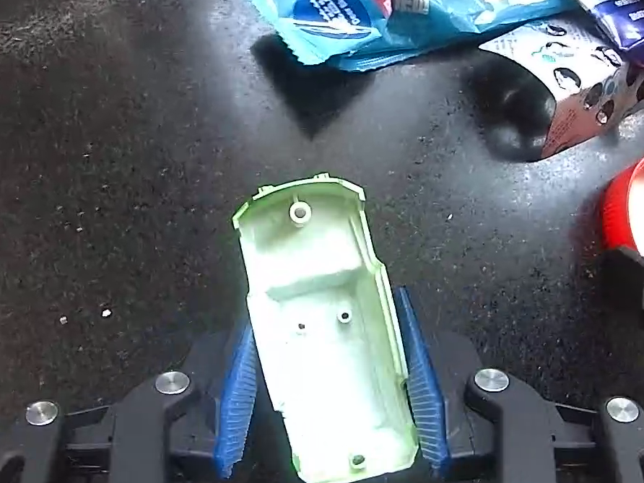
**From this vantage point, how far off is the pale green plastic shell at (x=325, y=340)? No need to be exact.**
Approx. 4 in

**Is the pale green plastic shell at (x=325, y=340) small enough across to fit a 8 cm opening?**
Yes

